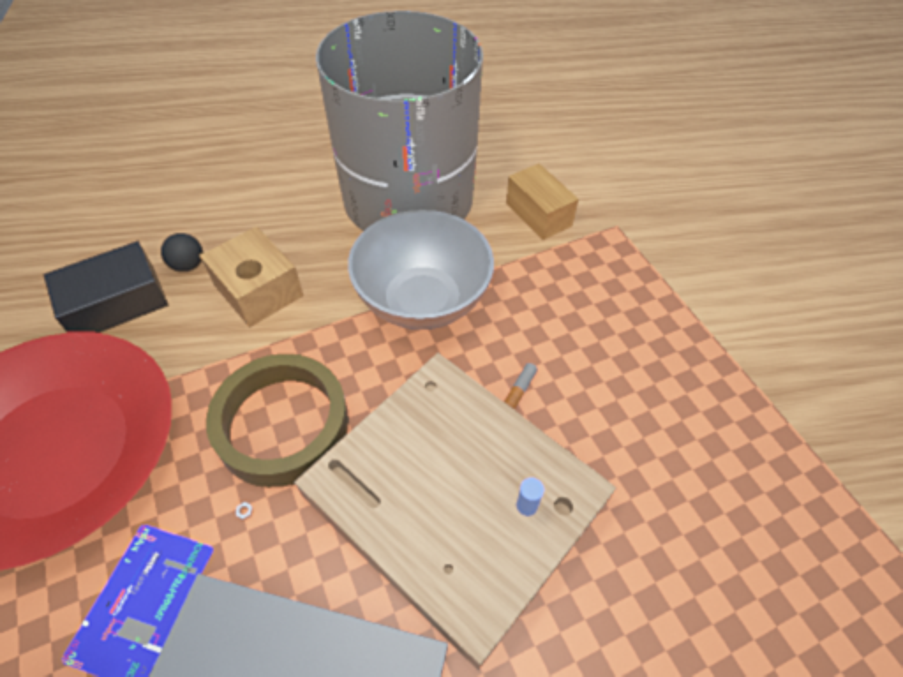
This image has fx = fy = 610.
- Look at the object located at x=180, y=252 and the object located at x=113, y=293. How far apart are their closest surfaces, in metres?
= 0.010
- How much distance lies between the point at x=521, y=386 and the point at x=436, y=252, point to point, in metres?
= 0.150
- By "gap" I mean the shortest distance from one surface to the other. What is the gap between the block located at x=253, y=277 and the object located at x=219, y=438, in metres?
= 0.052
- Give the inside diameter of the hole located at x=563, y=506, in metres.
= 0.013
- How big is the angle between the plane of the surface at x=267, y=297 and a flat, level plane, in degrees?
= 90
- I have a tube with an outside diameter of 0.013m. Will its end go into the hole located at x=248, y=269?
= Yes.
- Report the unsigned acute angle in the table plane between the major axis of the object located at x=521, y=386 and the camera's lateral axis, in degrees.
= 60
